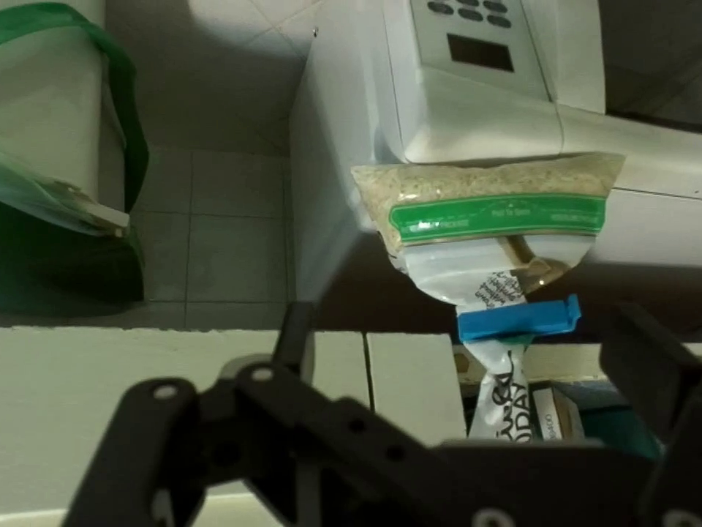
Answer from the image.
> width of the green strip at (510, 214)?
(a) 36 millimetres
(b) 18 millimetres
b
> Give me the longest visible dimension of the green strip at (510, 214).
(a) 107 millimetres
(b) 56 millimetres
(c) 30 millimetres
a
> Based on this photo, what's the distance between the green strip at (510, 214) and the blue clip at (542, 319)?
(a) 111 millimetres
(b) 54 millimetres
b
